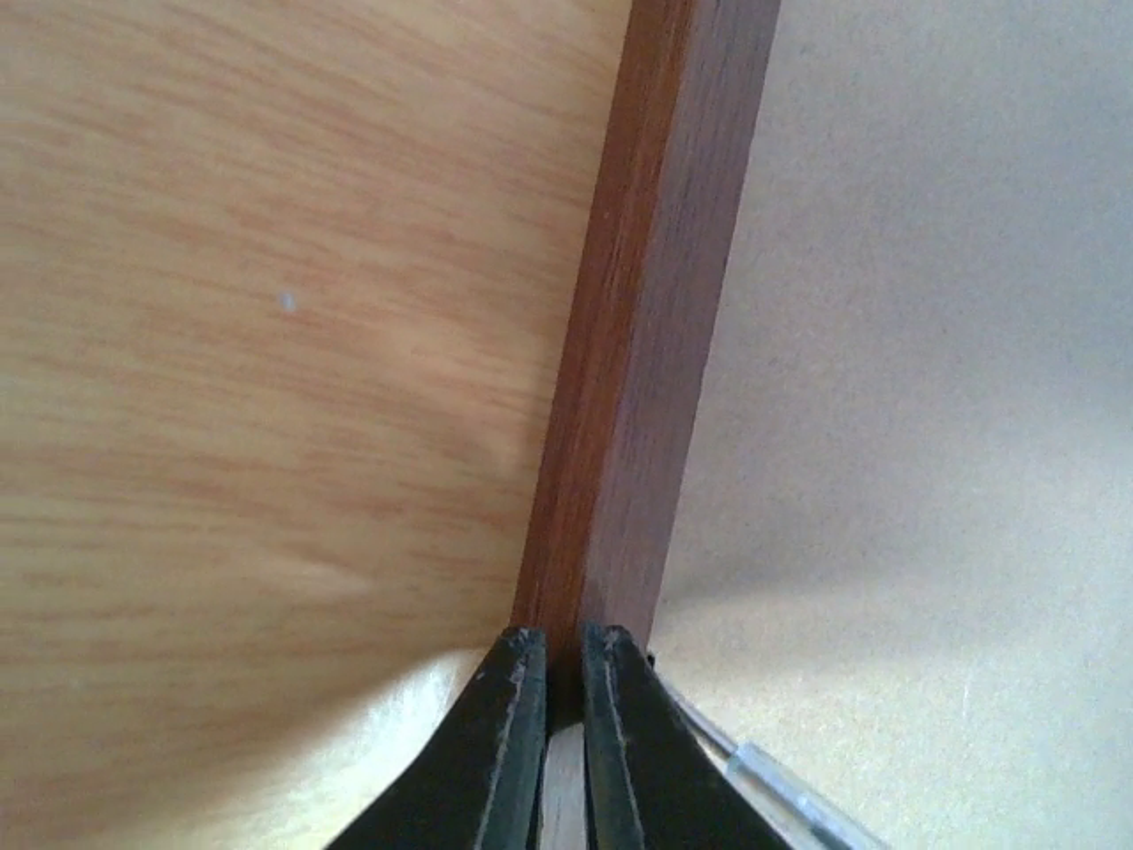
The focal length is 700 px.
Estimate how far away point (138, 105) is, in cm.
7.3
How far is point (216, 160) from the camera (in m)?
0.077
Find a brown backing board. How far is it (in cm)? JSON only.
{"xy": [694, 54], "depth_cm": 9.7}
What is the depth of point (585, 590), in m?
0.098
